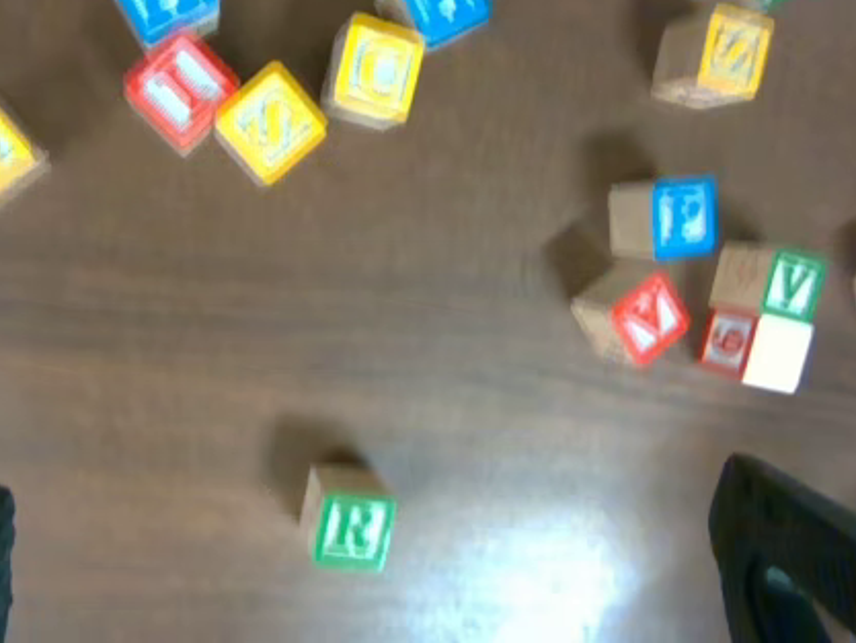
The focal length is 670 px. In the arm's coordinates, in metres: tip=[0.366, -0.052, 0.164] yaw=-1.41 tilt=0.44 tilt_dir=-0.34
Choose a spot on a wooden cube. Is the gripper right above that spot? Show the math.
Wooden cube: at (347, 516)
Spot straight below the gripper: (237, 322)
Error right in the picture ≈ 0.041 m
Error up in the picture ≈ -0.074 m
Picture right, in the arm's axes = (cos(yaw), sin(yaw)) = (cos(-1.41), sin(-1.41)) = (0.160, -0.987)
Picture up, in the arm's axes = (-sin(yaw), cos(yaw)) = (0.987, 0.160)
Move = error right · picture right + error up · picture up = 0.041 · (0.160, -0.987) + (-0.074) · (0.987, 0.160) = (-0.066, -0.052) m
New position = tip + move = (0.366, -0.052) + (-0.066, -0.052) = (0.300, -0.104) m
Distance to move = √((-0.066)² + (-0.052)²) = 0.084 m
Lined up (within 0.02 m)? 0.084 ≥ 0.02, so no
